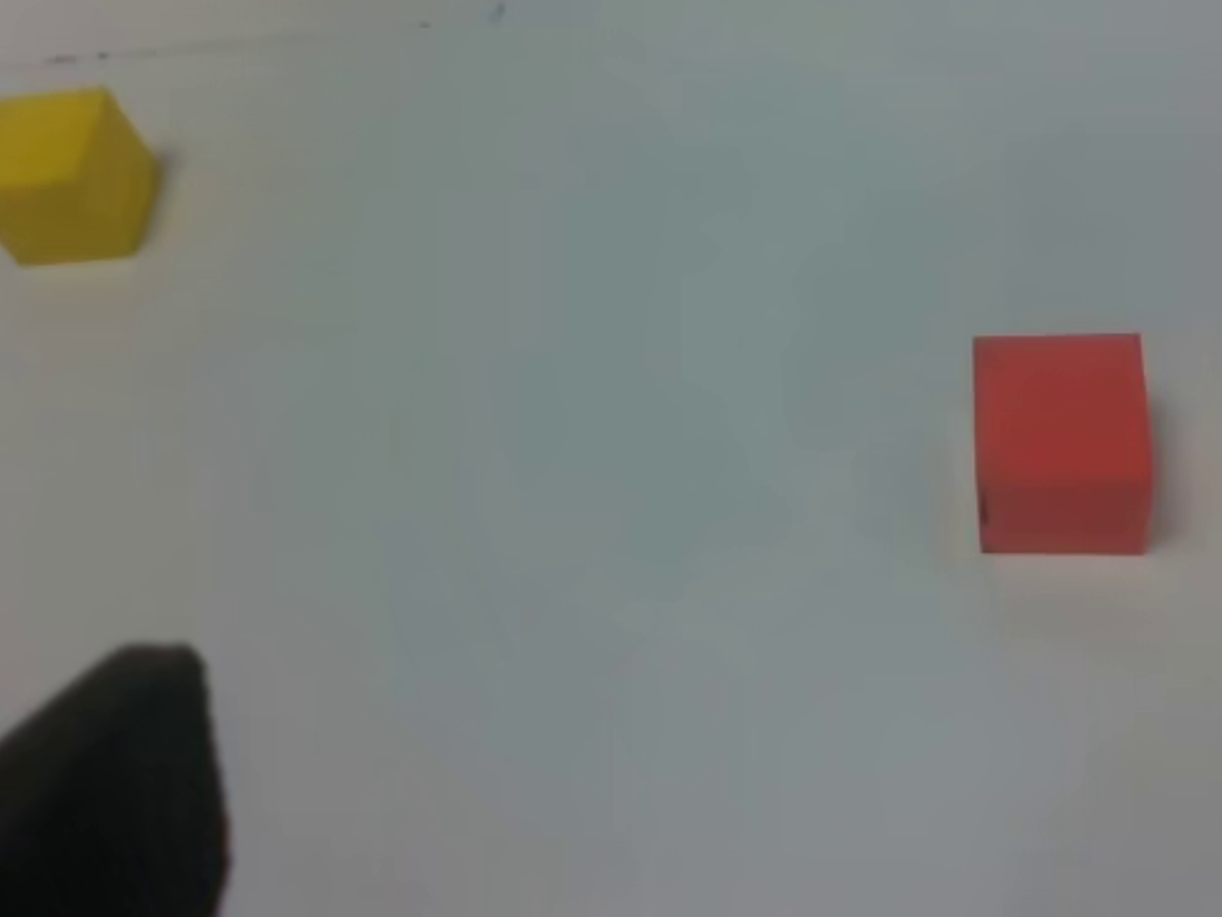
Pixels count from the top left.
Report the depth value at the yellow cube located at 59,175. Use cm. It's roughly 46.0 cm from the lens.
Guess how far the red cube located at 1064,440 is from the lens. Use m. It's about 0.353 m away.
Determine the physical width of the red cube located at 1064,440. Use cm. I'd say 3.9 cm.
